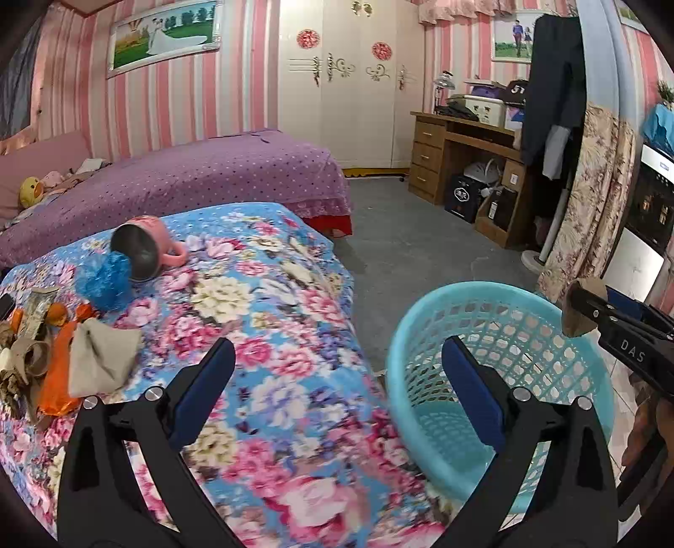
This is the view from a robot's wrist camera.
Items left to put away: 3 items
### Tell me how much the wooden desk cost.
I can't tell the desk's price from a photo.

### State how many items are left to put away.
There are 3 items left to put away.

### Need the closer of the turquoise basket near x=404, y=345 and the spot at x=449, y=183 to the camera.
The turquoise basket near x=404, y=345 is closer.

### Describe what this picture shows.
A bedroom with striped walls, a purple-covered bed, a wooden desk and a pale wardrobe is seen past dark gripper jaws, with a flowery cover and a plastic basket in front.

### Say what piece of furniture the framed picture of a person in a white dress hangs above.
It hangs above the bed with the purple cover.

